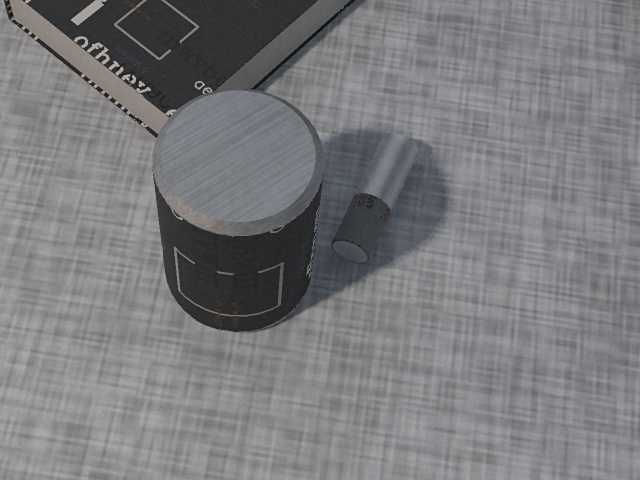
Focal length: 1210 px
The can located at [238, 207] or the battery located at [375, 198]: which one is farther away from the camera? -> the battery
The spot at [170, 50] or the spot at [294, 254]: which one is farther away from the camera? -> the spot at [170, 50]
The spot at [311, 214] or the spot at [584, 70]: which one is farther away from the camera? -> the spot at [584, 70]
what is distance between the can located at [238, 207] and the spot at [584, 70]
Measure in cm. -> 27.1cm
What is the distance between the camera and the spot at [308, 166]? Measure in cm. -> 51.7cm
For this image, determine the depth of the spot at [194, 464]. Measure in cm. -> 56.6cm
